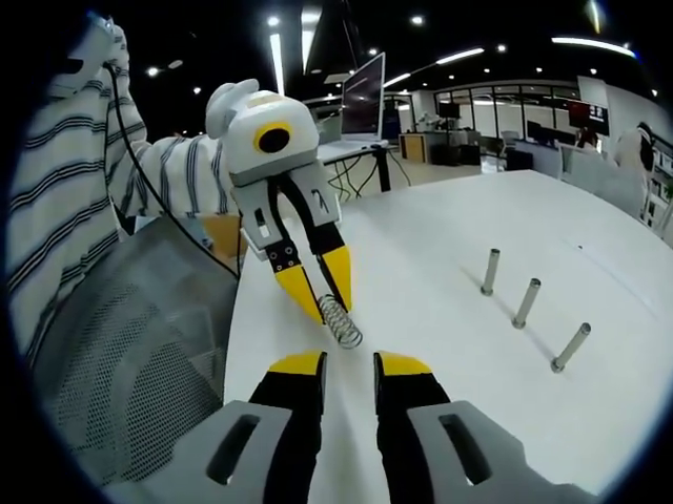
**Question:** Between the surface at (332, 91) and the surface at (461, 88), how far is it?
**Answer:** 3600 millimeters

**Question:** What is the depth value of the surface at (196, 291)?
**Answer:** 274 millimeters

**Question:** What distance is the surface at (461, 88) from the camera at?
**Answer:** 4172 millimeters

**Question:** What's the distance to the surface at (527, 225) from the camera position?
**Answer:** 339 millimeters

